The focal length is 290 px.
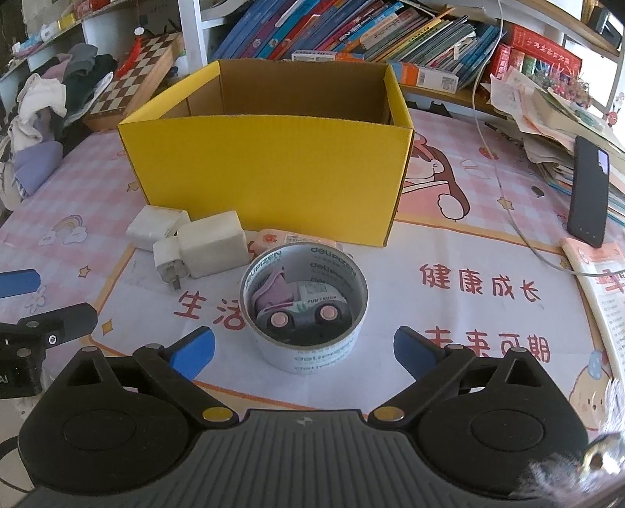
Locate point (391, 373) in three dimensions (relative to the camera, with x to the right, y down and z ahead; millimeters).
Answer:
(62, 78, 183)

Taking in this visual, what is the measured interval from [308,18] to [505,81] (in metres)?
0.43

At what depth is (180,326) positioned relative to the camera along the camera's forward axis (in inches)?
8.17

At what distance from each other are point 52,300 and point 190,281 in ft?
0.55

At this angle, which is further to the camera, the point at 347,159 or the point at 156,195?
the point at 156,195

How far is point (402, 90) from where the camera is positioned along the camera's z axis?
0.47 meters

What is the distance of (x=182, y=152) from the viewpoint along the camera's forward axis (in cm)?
20.7

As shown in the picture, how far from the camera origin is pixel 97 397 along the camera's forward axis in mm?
52

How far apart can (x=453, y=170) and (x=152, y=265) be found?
1.227 feet

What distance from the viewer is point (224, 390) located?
0.18 metres

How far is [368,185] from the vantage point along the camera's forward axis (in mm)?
204

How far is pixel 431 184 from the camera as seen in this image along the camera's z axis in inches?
12.48

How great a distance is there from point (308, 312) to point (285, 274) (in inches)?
1.53

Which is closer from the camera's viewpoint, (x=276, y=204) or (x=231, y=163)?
(x=231, y=163)

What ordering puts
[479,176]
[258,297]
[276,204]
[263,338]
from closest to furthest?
1. [263,338]
2. [258,297]
3. [276,204]
4. [479,176]

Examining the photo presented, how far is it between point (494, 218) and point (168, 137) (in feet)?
1.12

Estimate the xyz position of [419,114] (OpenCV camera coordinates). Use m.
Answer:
(0.217, -0.267, 0.457)

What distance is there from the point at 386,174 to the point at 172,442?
0.20 meters

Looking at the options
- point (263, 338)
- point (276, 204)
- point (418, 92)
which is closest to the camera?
point (263, 338)

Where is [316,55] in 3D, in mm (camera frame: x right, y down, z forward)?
(29, -400, 468)

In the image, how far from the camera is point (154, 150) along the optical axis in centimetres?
20.8

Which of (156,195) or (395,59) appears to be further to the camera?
(395,59)

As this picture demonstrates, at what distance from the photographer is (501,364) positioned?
68mm
